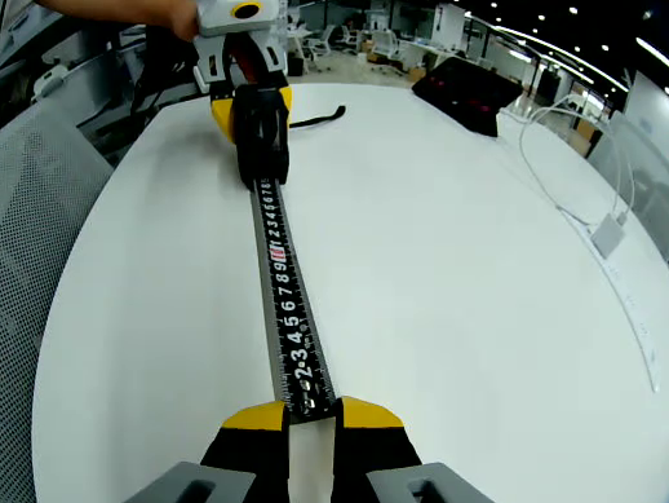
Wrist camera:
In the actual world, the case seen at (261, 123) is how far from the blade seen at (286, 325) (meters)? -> 0.163 m
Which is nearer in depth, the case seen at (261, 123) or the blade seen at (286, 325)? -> the blade
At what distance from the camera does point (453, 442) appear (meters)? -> 0.112 m
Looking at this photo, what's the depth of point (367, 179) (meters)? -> 0.257 m
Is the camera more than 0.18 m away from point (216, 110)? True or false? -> true
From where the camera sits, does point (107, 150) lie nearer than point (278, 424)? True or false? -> false
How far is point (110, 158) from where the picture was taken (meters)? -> 1.009 m
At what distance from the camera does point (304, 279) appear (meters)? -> 0.174 m
